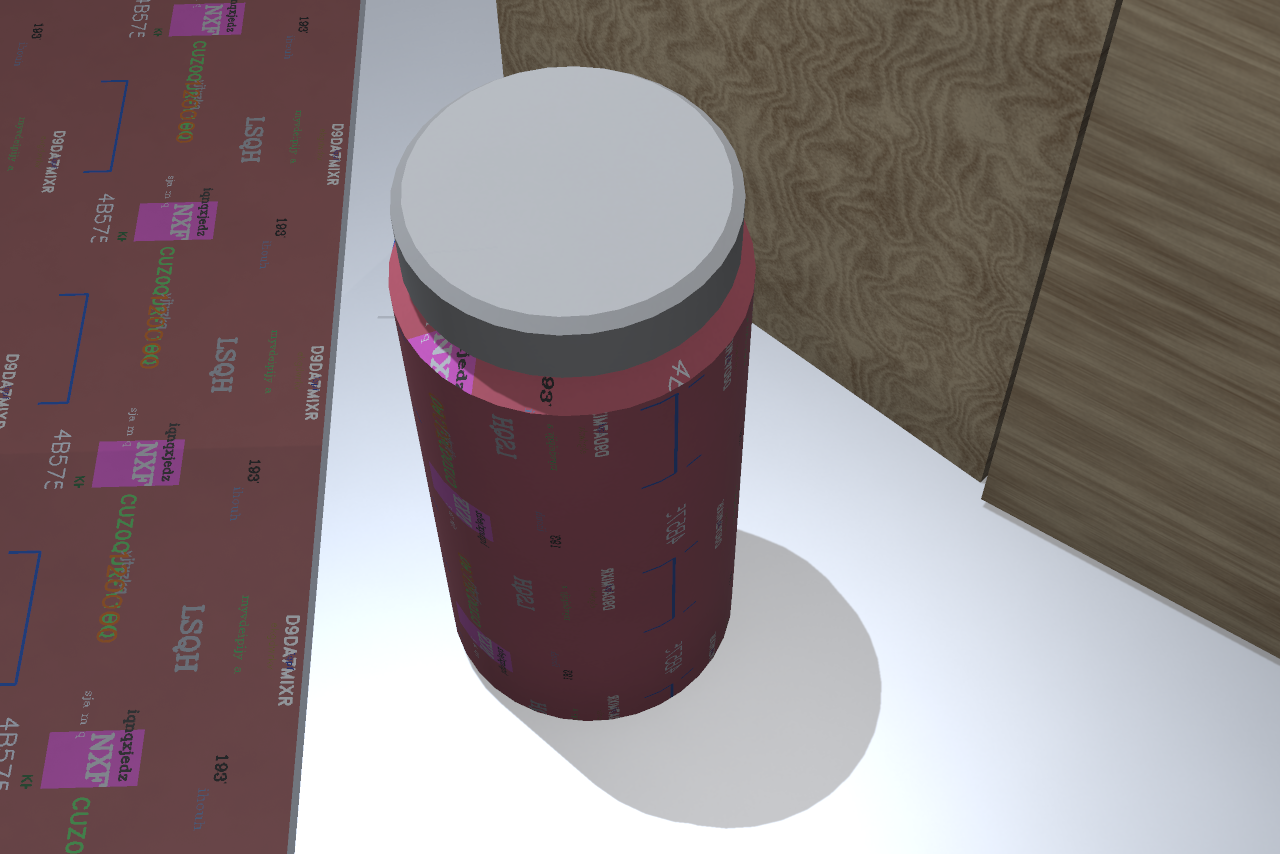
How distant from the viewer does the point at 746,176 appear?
0.405m

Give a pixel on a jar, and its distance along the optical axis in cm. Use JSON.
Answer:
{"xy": [578, 379], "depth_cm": 28.3}

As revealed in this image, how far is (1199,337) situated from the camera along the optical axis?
33.2 cm

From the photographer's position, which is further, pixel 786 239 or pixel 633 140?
pixel 786 239

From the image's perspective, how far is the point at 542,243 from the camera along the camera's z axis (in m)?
0.278

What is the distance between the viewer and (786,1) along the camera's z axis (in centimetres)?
35.5

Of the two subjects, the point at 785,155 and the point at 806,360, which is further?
the point at 806,360

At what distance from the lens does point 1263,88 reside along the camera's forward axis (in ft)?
0.928

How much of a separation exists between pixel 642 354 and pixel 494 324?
0.079ft

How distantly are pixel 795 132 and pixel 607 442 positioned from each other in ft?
0.386

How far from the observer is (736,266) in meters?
0.288

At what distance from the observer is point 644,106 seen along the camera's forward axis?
11.59 inches

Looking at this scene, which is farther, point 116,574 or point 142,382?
point 142,382

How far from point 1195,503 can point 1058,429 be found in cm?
3.2

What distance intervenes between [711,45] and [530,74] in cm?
9.3

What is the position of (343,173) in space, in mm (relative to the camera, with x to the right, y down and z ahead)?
(-269, -230, 1619)

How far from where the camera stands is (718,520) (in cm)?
33.8

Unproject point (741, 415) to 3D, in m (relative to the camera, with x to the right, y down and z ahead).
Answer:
(0.018, -0.002, 0.323)
